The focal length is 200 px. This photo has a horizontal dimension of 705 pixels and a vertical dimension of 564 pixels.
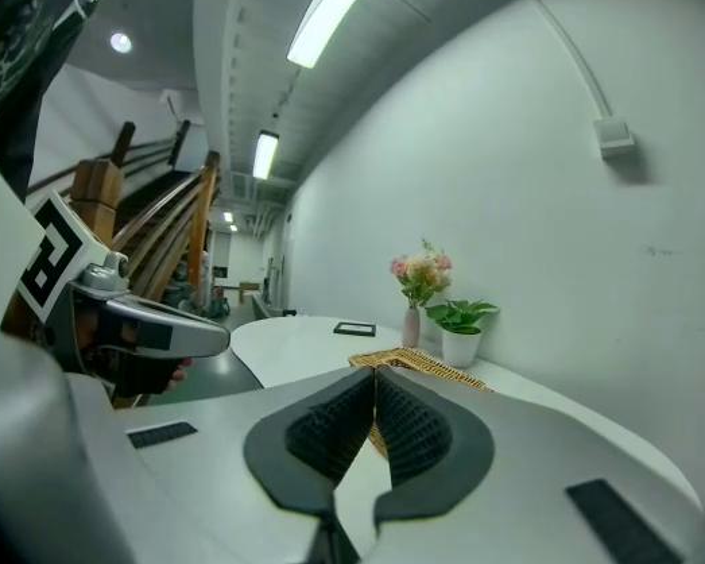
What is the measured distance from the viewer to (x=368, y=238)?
3.709 feet

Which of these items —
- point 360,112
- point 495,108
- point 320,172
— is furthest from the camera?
point 320,172

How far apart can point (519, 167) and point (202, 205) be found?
10.459 ft

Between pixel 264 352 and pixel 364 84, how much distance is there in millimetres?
2109

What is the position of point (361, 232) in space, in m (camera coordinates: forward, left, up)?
(1.202, -0.054, 0.295)

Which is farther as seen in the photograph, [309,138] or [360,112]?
[309,138]

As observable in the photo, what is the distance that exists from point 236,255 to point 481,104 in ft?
17.00

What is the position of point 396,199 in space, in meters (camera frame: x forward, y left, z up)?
(0.916, -0.209, 0.398)

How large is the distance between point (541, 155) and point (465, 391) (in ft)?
2.19

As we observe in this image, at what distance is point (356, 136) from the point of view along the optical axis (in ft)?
4.50

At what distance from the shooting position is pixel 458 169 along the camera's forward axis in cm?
60.8

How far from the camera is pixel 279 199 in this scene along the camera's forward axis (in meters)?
4.23

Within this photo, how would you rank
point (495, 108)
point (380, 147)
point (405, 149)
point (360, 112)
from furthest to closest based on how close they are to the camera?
point (360, 112)
point (380, 147)
point (405, 149)
point (495, 108)

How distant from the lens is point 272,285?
427.6cm

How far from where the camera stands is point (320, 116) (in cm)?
189.1

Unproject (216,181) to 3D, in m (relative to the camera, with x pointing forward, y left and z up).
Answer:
(3.029, 2.410, 1.687)

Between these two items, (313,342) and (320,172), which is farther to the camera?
(320,172)

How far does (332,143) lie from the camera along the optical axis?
6.122 feet

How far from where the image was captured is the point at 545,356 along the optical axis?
0.37 m

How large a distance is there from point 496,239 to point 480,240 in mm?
54

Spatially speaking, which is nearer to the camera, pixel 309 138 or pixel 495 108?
pixel 495 108

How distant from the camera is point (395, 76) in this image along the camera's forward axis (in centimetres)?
95.3

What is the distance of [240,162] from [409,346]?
3838 millimetres
